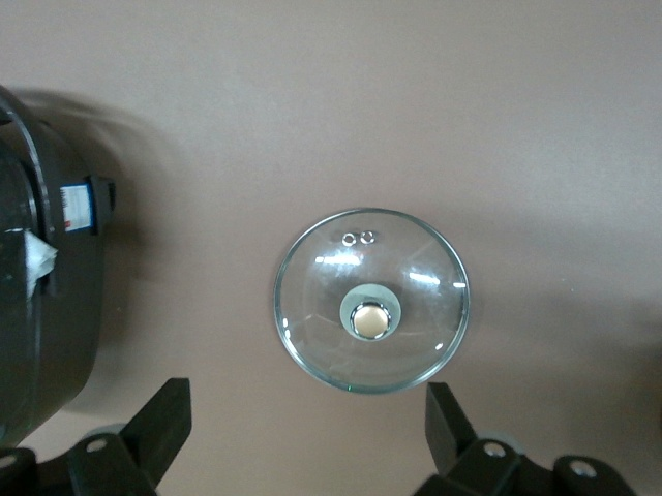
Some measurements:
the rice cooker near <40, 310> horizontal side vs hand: left
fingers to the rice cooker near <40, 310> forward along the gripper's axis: 19.6 cm
